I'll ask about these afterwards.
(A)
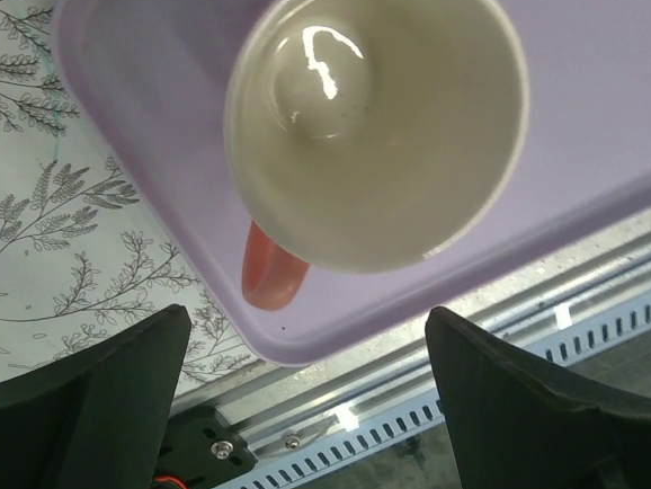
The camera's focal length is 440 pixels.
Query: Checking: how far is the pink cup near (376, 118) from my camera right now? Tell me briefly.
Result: It's 195 mm away.
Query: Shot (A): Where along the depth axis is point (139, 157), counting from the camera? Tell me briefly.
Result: Depth: 200 mm.
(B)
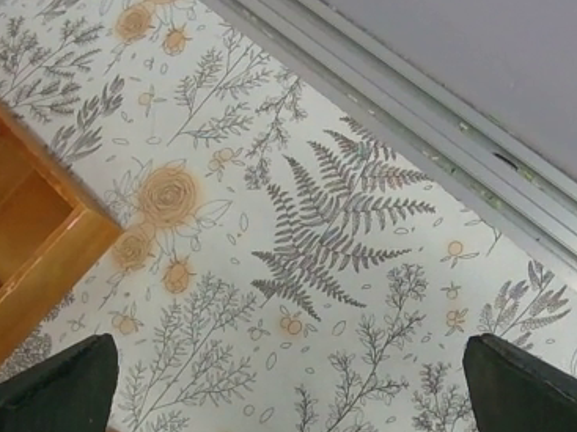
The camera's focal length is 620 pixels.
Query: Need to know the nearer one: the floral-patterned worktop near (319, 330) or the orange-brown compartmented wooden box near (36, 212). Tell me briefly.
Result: The floral-patterned worktop, it seems.
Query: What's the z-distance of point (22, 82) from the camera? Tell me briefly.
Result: Somewhere near 470 mm.
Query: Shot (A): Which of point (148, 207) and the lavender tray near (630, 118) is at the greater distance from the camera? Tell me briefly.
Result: The lavender tray near (630, 118) is further.
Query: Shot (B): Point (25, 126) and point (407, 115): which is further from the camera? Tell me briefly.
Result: Point (25, 126) sits farther back.
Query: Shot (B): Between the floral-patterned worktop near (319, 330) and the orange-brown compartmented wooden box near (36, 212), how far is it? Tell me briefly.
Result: 215 mm or so.
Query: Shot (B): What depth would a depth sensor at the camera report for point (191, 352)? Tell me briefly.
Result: The camera is 376 mm from point (191, 352).
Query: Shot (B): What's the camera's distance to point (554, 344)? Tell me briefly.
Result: Somewhere near 333 mm.
